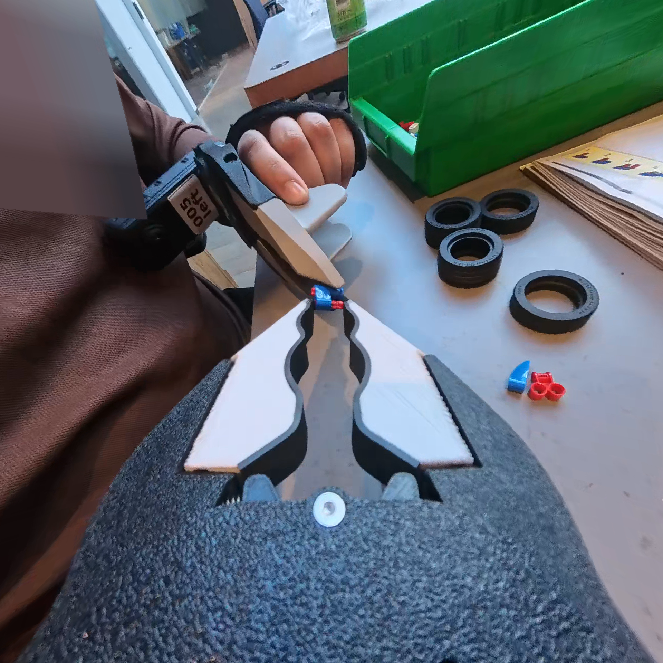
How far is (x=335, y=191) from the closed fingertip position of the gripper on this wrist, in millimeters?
77

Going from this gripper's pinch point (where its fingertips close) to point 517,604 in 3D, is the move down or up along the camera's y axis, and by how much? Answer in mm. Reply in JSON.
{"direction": "down", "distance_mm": 54}

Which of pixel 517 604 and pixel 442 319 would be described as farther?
pixel 442 319

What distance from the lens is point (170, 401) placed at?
0.648 feet

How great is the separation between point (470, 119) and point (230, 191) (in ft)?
0.664

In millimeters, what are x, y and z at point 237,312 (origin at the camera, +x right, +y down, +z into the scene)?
(-102, -21, 301)

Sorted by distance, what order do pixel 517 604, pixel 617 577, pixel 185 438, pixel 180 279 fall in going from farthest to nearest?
pixel 180 279 > pixel 617 577 > pixel 185 438 > pixel 517 604

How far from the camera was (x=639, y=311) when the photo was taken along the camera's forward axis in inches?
6.46

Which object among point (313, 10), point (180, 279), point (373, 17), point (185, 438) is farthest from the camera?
point (313, 10)

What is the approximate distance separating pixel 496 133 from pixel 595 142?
95 millimetres

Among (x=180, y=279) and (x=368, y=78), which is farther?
(x=368, y=78)

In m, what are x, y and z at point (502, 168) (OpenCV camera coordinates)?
(0.170, -0.161, 0.275)

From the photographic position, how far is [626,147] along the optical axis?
0.222 metres

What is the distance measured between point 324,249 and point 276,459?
0.526 ft

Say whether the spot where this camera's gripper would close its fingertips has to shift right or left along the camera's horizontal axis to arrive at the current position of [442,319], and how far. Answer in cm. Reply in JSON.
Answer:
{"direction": "right", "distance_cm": 8.0}

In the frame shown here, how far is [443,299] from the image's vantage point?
0.686 feet

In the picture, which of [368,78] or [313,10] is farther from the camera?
[313,10]

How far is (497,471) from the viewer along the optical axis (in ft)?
0.204

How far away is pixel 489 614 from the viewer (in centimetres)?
4.0

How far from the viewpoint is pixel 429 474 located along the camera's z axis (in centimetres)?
6.2

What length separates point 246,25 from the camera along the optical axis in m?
3.136

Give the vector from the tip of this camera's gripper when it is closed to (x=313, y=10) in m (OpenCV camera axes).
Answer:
(-0.034, -0.588, 0.369)

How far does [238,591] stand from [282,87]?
59.9cm

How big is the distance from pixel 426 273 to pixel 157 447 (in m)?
0.215

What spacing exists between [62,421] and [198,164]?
0.597 ft

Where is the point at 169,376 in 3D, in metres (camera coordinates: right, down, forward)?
(-0.116, 0.032, 0.199)

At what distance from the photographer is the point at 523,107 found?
9.13 inches
